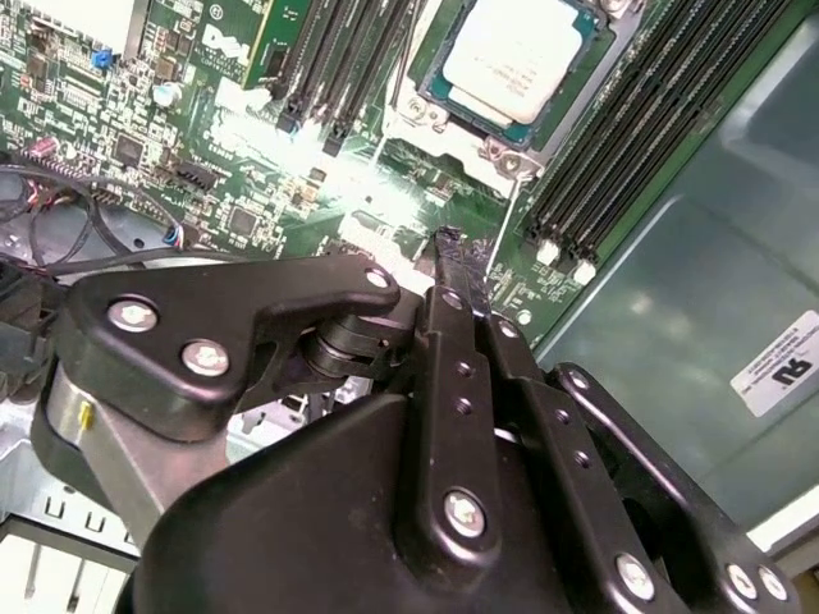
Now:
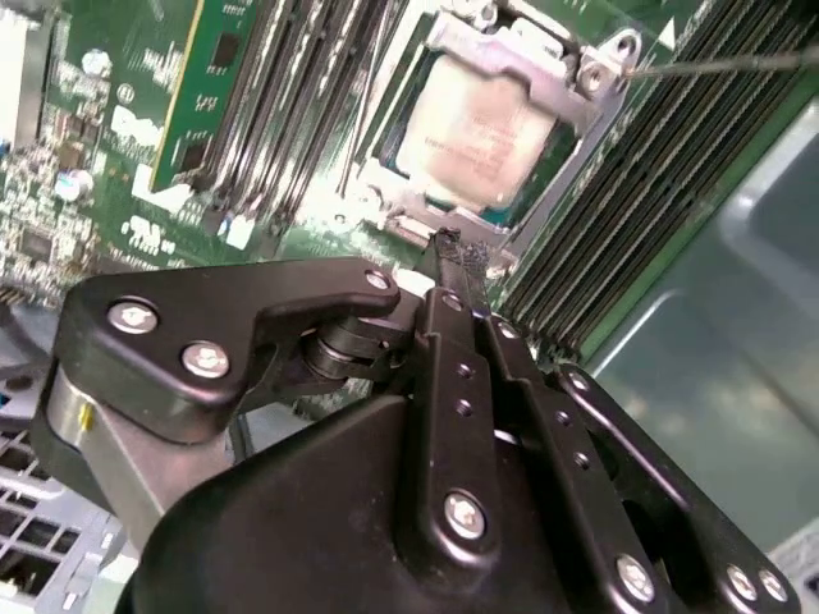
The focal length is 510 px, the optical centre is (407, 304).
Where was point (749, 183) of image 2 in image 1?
[748, 96]
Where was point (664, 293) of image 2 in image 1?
[671, 199]
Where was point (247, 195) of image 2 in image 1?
[315, 102]
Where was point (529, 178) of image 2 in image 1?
[556, 92]
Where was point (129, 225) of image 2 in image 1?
[210, 133]
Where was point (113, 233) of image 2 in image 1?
[195, 139]
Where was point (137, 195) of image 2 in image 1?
[220, 103]
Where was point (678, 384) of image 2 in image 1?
[681, 265]
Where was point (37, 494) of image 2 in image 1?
hidden
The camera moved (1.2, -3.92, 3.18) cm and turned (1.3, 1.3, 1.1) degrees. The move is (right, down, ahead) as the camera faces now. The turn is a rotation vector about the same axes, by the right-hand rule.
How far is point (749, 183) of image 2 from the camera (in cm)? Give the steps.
Match in image 1: (748, 96)
Lens distortion: small
Without the rotation = (748, 96) rotated by (-1.3, -1.3, -1.1) degrees = (725, 106)
Disparity in y = 106 − 183 = -77 px
Pixels from centre = 106 − 304 = -198 px
Depth = (focal length × move down − pixels from centre × move ahead) / disparity = (510 × (-3.92) − (-198) × 3.18) / (-77) = (-1999.2 − (-629.64)) / (-77) = -1369.56 / (-77) = 17.8 cm
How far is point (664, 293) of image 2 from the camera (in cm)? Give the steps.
Match in image 1: (671, 199)
Lens distortion: small
Without the rotation = (671, 199) rotated by (-1.3, -1.3, -1.1) degrees = (653, 207)
Disparity in y = 207 − 293 = -86 px
Pixels from centre = 207 − 304 = -97 px
Depth = (focal length × move down − pixels from centre × move ahead) / disparity = (510 × (-3.92) − (-97) × 3.18) / (-86) = (-1999.2 − (-308.46)) / (-86) = -1690.74 / (-86) = 19.7 cm
